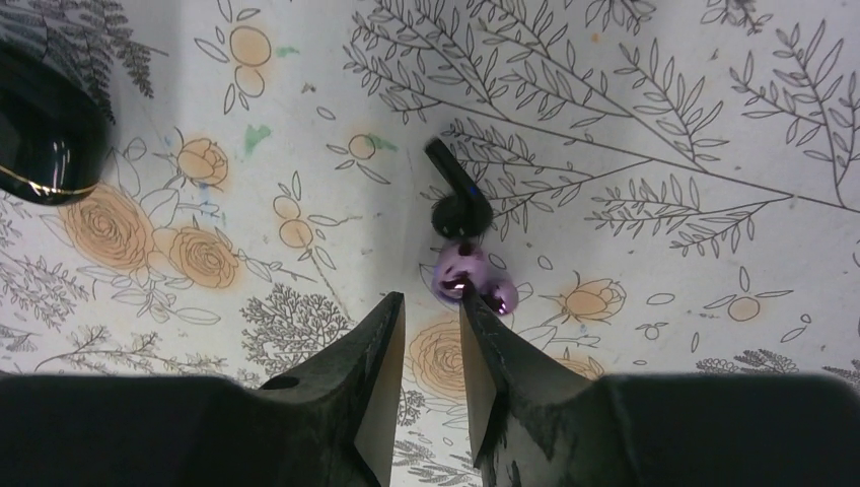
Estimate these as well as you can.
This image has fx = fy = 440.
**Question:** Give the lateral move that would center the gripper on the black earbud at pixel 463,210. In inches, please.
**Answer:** 0.4 in to the right

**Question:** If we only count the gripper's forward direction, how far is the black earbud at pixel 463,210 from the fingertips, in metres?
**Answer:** 0.015 m

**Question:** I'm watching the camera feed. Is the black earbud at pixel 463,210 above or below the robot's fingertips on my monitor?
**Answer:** above

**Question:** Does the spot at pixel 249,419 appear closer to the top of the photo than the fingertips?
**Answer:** no

